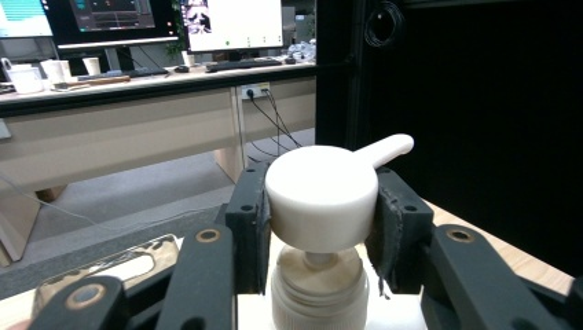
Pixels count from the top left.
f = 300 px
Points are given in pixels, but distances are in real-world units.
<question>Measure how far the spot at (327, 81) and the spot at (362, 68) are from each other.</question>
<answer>0.6 feet</answer>
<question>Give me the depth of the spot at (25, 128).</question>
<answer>4.2 feet</answer>
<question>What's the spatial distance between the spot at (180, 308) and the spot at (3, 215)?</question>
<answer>6.3 feet</answer>
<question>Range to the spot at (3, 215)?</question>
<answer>4.6 feet</answer>
